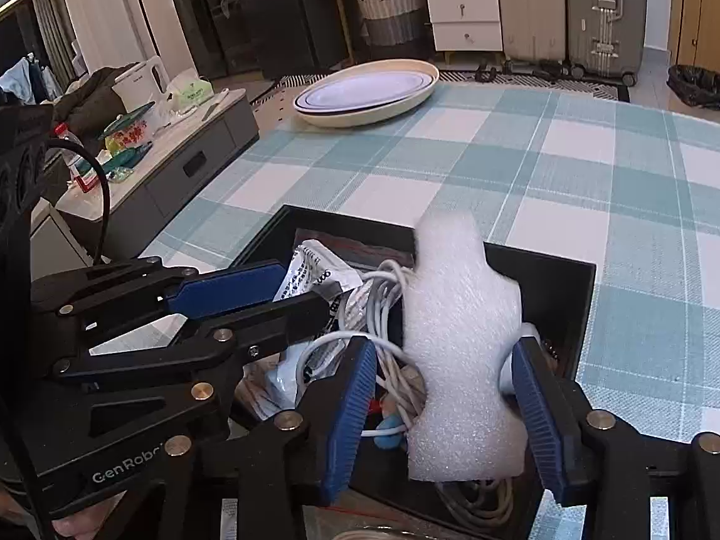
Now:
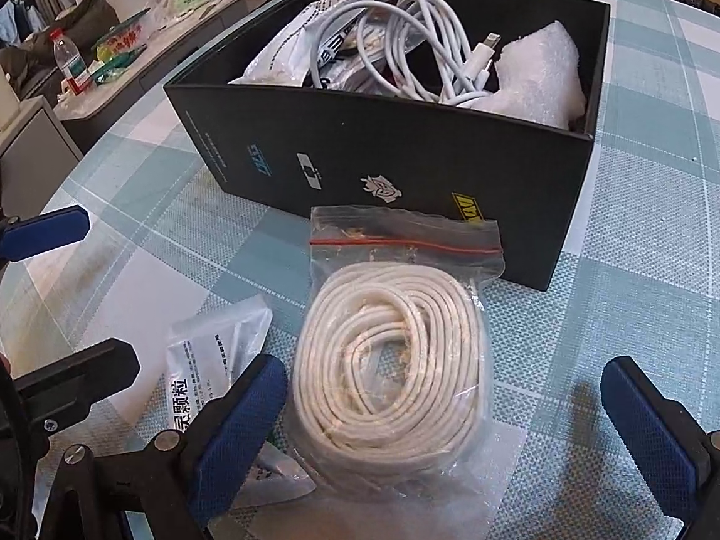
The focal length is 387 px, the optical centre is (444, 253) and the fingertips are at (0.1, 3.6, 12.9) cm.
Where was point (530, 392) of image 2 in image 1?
out of view
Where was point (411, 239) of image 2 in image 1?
[398, 518]
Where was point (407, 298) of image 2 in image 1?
out of view
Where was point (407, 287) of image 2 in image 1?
out of view
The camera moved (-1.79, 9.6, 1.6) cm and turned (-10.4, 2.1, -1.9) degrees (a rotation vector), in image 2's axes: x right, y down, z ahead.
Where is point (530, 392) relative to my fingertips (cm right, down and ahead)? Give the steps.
Same point in image 1: out of view, so can't triangulate
Depth ≈ 12.3 cm
Right of the camera ≈ 2.9 cm
Down from the camera ≈ 4.7 cm
From the fingertips = (right, down, depth) − fingertips = (2.9, 4.7, 12.3) − (0.1, 3.6, 12.9) = (2.8, 1.1, -0.6) cm
Between the fingers? maybe
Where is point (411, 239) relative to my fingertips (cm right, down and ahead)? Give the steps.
Same point in image 1: (398, 518)
Lens distortion: too large to triangulate
Depth ≈ 14.1 cm
Right of the camera = (x − centre x) × depth / focal length = (411 − 444) × 14.1 / 387 = -1.2 cm
Down from the camera = (y − centre y) × depth / focal length = (239 − 253) × 14.1 / 387 = -0.5 cm
From the fingertips = (right, down, depth) − fingertips = (-1.2, -0.5, 14.1) − (0.1, 3.6, 12.9) = (-1.3, -4.1, 1.2) cm
Between the fingers? no
